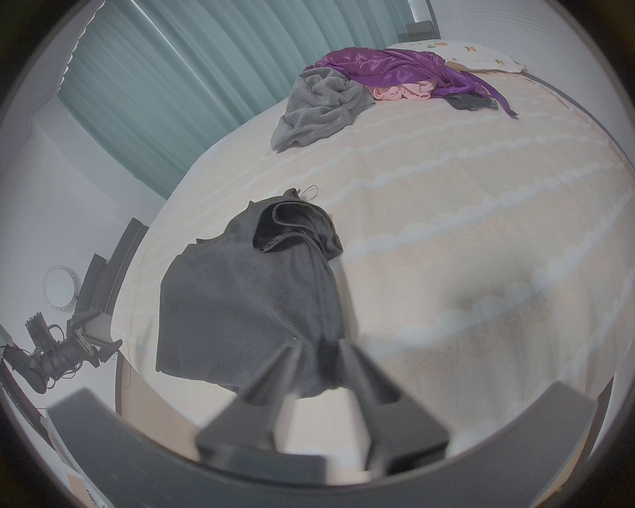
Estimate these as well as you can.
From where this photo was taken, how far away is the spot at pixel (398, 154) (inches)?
7.2 in
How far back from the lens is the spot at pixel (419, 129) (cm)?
19.4 cm
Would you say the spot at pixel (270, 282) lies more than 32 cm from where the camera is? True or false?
false
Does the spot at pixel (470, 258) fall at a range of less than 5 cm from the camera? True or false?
false
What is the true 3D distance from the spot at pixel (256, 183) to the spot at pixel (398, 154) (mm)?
244 mm
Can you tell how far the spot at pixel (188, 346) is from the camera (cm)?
17.3 cm
